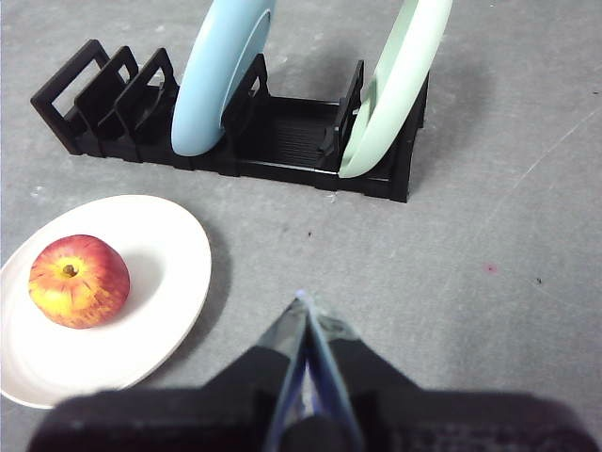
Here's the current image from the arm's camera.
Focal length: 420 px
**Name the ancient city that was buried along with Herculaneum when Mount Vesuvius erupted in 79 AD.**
The city was Pompeii.

**Farther one, the apple at [78, 281] or the rack at [281, 140]?**
The more distant is the rack.

**Point [399, 129] — depth?**
Somewhere near 324 millimetres.

**Give me the range from the camera to the plate at [159, 273].**
392 millimetres or so.

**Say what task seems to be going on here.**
Probably sorting or racking dishes.

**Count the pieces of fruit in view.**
One piece of fruit.

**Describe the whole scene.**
A black rack stands on a grey surface, holding a light blue plate and a pale green plate upright. To the left, a red and yellow fruit that looks like an apple sits on a white plate. Dark gripper parts show at the bottom edge.

